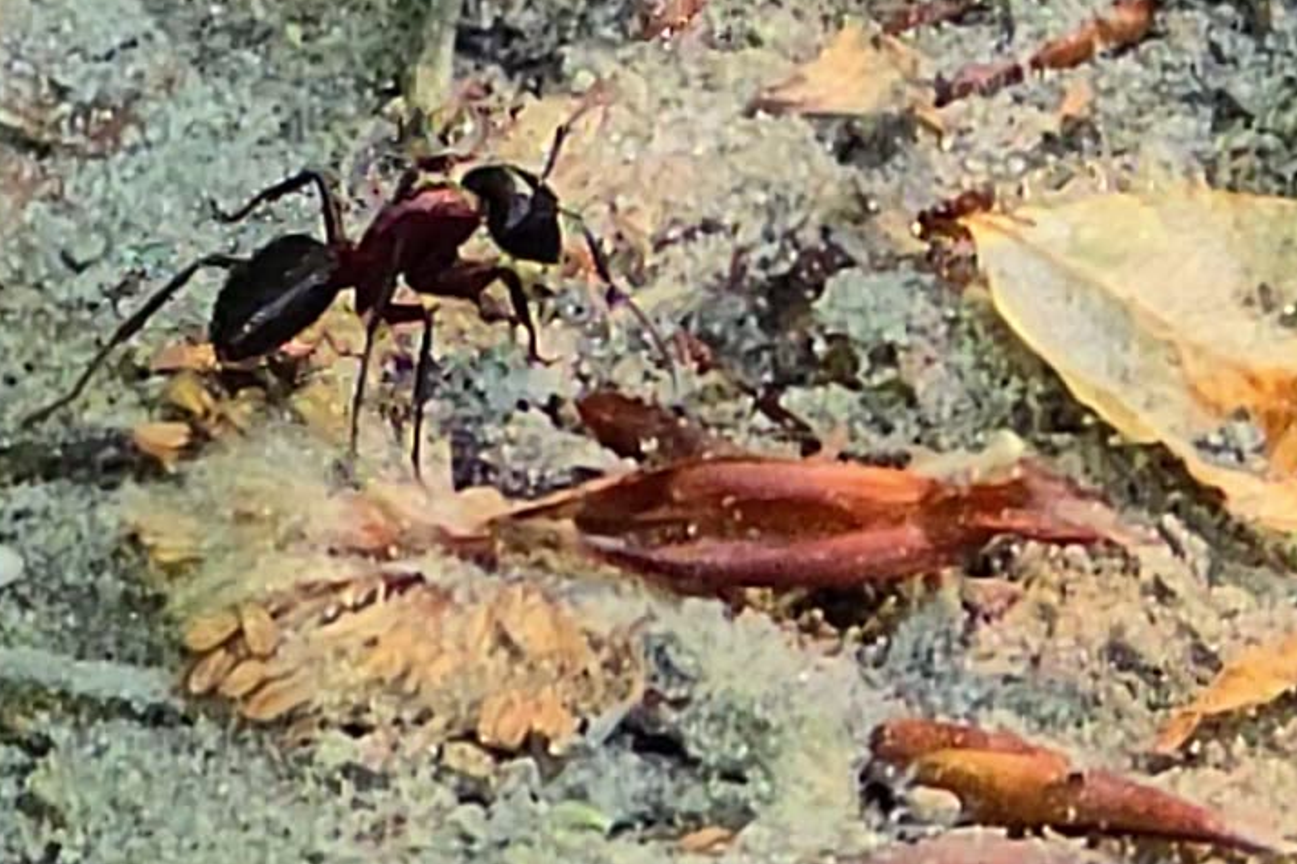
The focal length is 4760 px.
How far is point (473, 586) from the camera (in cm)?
10.2
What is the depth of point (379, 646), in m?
0.101
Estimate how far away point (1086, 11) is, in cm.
11.2
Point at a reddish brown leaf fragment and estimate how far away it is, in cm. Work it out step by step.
Location: (812, 522)
Opposite edges: (519, 517), (1116, 517)
Size in the image = 1116 - 519 = 597 px
Actual size ≈ 1.3 cm
Depth = focal length * actual size / size in the image = 4760 * 1.3 / 597 = 10.4 cm
